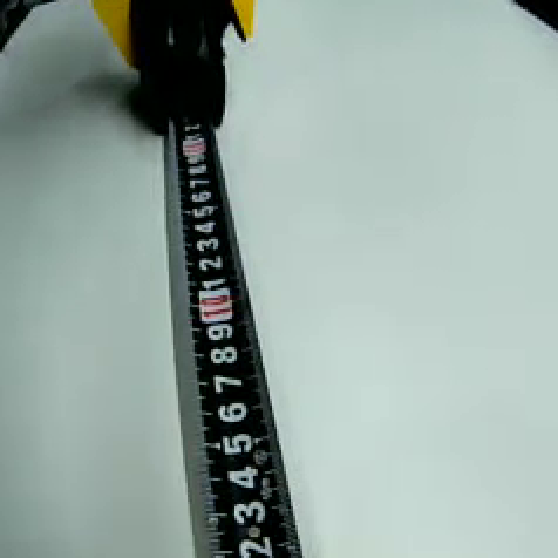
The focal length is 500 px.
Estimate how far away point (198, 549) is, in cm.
13.1
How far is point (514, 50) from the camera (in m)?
0.314
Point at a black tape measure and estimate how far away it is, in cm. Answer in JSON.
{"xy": [249, 533], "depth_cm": 12.4}
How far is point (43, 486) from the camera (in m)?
0.140
